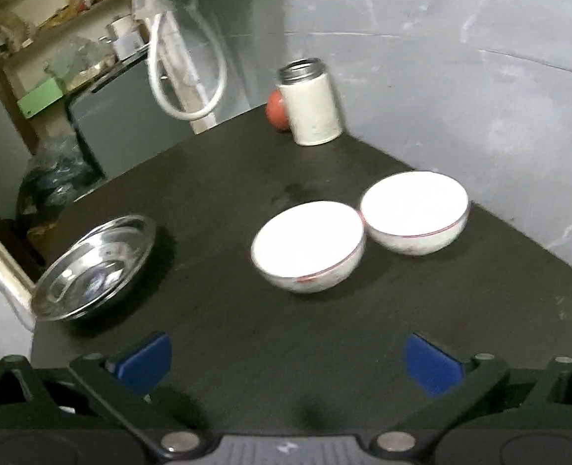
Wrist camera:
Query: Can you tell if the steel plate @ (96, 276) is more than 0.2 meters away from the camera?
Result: yes
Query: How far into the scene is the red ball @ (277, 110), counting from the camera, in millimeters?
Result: roughly 516 millimeters
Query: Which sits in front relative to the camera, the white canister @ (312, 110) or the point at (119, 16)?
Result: the white canister @ (312, 110)
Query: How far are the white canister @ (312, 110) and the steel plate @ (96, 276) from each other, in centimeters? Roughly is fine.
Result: roughly 33 centimeters
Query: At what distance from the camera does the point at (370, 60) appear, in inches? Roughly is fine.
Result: roughly 14 inches
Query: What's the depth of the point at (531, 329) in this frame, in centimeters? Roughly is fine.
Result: roughly 19 centimeters
